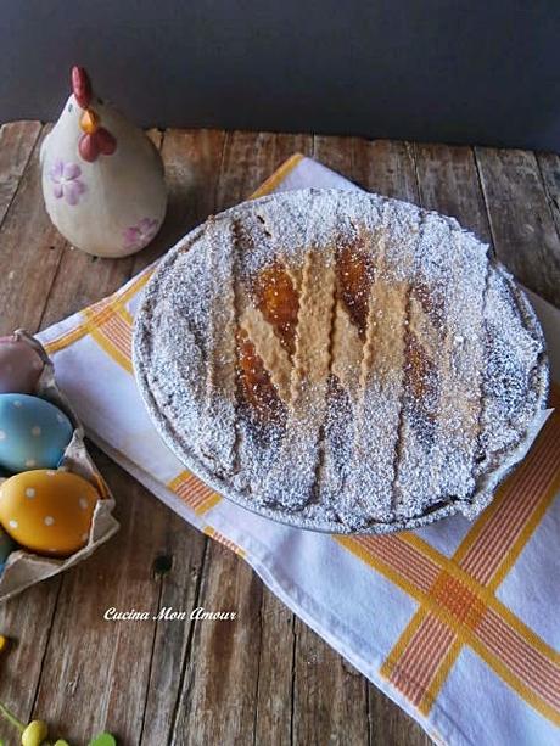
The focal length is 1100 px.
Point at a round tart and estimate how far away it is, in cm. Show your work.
Location: (339, 362)
Endpoints: (138, 318), (543, 405)
Size in pixels = √((543 − 138)² + (405 − 318)²) = 414 px
Actual size ≈ 26.3 cm
Depth = focal length × actual size ÷ size in pixels = 1100 × 26.3 ÷ 414 = 69.9 cm
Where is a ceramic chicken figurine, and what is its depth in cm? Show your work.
Location: (102, 177)
Endpoints: (73, 69), (124, 254)
Size in pixels = √((124 − 73)² + (254 − 69)²) = 192 px
Actual size ≈ 13.6 cm
Depth = focal length × actual size ÷ size in pixels = 1100 × 13.6 ÷ 192 = 77.9 cm
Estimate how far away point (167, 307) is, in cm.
71.3
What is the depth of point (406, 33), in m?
0.864
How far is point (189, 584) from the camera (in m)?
0.685
